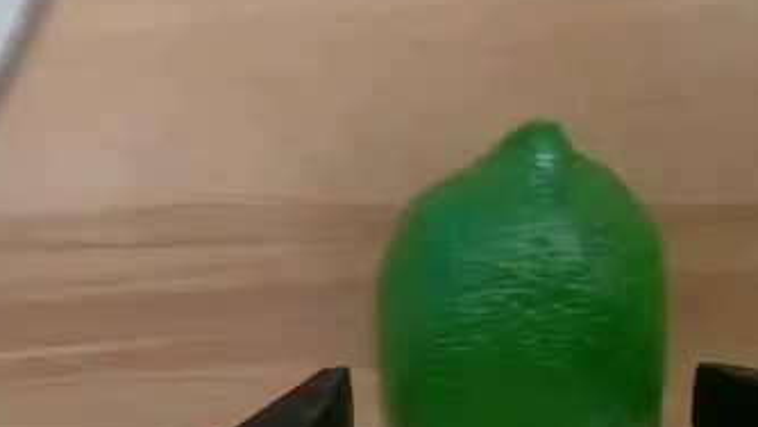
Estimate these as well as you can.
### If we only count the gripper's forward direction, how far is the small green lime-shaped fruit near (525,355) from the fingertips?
0.6cm.

